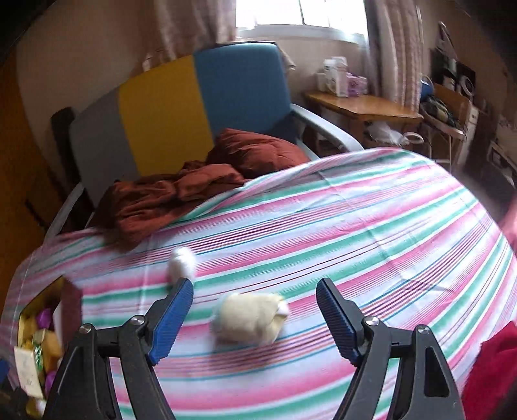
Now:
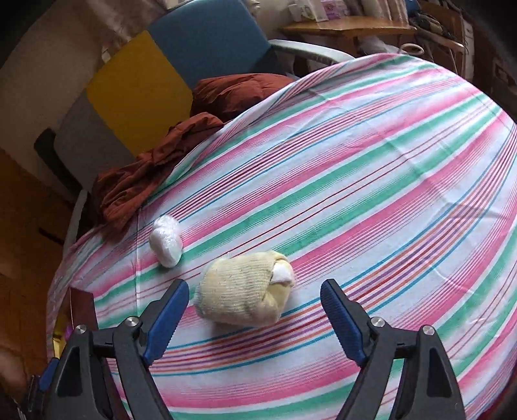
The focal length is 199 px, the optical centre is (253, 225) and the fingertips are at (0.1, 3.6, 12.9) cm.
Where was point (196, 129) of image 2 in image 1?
[221, 181]
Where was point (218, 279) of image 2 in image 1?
[237, 306]
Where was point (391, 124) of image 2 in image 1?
[374, 216]
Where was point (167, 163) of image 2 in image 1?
[189, 201]
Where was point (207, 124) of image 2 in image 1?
[231, 180]
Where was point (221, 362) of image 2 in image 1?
[217, 371]
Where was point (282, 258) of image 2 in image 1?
[283, 299]
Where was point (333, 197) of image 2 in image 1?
[321, 265]
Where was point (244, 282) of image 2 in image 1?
[256, 310]
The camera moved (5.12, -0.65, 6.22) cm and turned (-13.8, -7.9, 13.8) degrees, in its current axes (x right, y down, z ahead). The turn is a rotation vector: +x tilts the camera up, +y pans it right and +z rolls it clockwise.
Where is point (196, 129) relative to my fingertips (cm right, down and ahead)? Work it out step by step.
In image 1: (221, 181)
Lens distortion: too large to triangulate
Depth ≈ 27.4 cm
Right of the camera ≈ -8.8 cm
Down from the camera ≈ -14.9 cm
From the fingertips = (right, down, depth) − fingertips = (-8.8, -14.9, 27.4) − (0.1, 3.6, 12.9) = (-8.9, -18.5, 14.5) cm
Between the fingers? no
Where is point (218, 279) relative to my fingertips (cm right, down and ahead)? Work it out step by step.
In image 1: (237, 306)
Lens distortion: small
Corrected for the turn = (237, 306) rotated by (13.8, 7.9, -13.8) degrees = (278, 253)
Parallax in x = 278 − 218 = 60 px
Pixels from centre = 278 − 253 = 25 px
Depth = (focal length × move right − pixels from centre × move ahead) / parallax = (199 × 5.12 − 25 × 6.22) / 60 = (1018.88 − 155.5) / 60 = 863.38 / 60 = 14.4 cm
Right of the camera ≈ -2.6 cm
Down from the camera ≈ 4.1 cm
From the fingertips = (right, down, depth) − fingertips = (-2.6, 4.1, 14.4) − (0.1, 3.6, 12.9) = (-2.7, 0.5, 1.5) cm
Between the fingers? maybe
